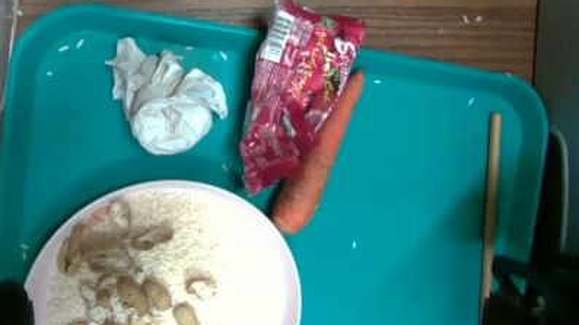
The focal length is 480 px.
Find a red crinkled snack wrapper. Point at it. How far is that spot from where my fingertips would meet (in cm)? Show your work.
Where the fingertips would meet: at (252, 307), depth ≈ 9.5 cm
Red crinkled snack wrapper: at (309, 48), depth ≈ 31.8 cm
Forward = object depth - fingertip depth = 31.8 - 9.5 = 22.3 cm
Right of the fingertips ≈ 3.6 cm
Down from the fingertips ≈ -9.5 cm
Straight-line distance = √(forward² + right² + down²) = √(22.3² + 3.6² + (-9.5)²) = 24.5 cm
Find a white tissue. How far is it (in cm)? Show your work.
Position in the image: (171, 99)
Opposite edges: (114, 74), (208, 130)
Size in the image = √((208 - 114)² + (130 - 74)²) = 109 px
True size ≈ 7.1 cm
Distance from the camera = focal length · true size / size in the image = 480 · 7.1 / 109 = 31.3 cm
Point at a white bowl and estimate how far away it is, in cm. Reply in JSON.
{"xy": [258, 279], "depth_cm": 34.0}
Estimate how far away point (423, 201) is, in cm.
38.5
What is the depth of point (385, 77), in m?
0.368
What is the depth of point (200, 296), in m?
0.328
